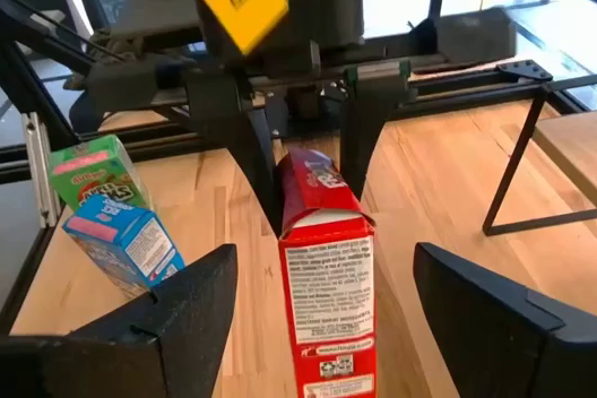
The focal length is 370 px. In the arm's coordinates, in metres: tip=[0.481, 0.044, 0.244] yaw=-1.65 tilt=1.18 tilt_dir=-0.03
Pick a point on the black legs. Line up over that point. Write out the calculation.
Black legs: pixel (515, 161)
Spot straight below the gripper: (342, 385)
Error right in the image ≈ 0.172 m
Error up in the image ≈ 0.196 m
Image right, in the arm's axes = (cos(yaw), sin(yaw)) = (cos(-1.65), sin(-1.65)) = (-0.079, -0.997)
Image up, in the arm's axes = (-sin(yaw), cos(yaw)) = (0.997, -0.079)
Move = error right × image right + error up × image up = 0.172 × (-0.079, -0.997) + 0.196 × (0.997, -0.079) = (0.182, -0.187) m
Target = tip + move = (0.481, 0.044) + (0.182, -0.187) = (0.663, -0.143) m
Length of the move = √(0.182² + (-0.187)²) = 0.261 m
Lined up before the move (within 0.02 m)? 0.261 ≥ 0.02, so no
